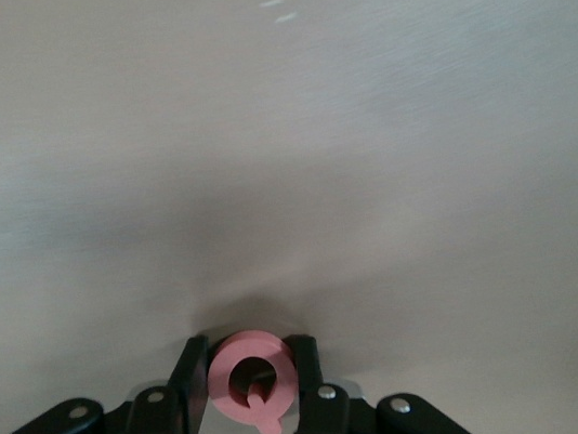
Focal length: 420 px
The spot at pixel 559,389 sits 16.8 centimeters from the camera.
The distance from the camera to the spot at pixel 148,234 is 15.3 centimeters.
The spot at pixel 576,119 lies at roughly 15.1 centimeters from the camera.
